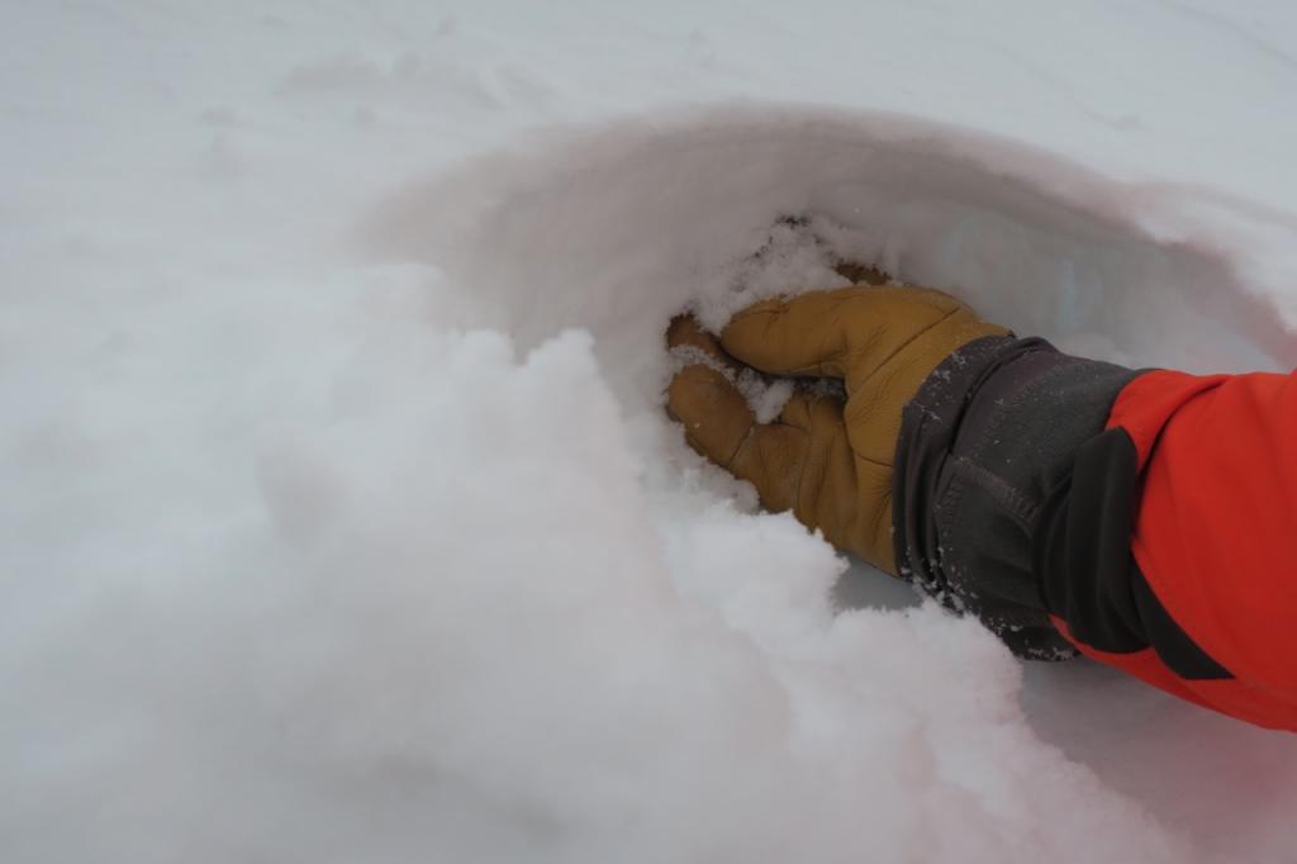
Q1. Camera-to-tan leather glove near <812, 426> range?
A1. ~533 mm

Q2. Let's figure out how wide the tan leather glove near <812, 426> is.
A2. ~130 mm

